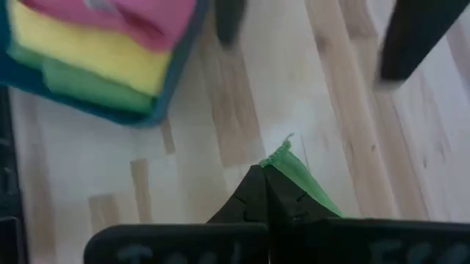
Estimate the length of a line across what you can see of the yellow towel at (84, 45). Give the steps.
True size ≈ 3.1 cm
Endpoints: (77, 66), (91, 27)
Size in the image = √((91 - 77)² + (66 - 27)²) = 41 px
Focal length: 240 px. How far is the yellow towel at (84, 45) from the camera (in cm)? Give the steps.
Distance = focal length × true size / size in the image = 240 × 3.1 / 41 = 18.1 cm
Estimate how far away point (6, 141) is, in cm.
22.1
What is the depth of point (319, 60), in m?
0.272
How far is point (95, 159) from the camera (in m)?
0.228
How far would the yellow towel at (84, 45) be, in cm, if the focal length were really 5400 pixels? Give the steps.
Distance = focal length × true size / size in the image = 5400 × 3.1 / 41 = 408.3 cm
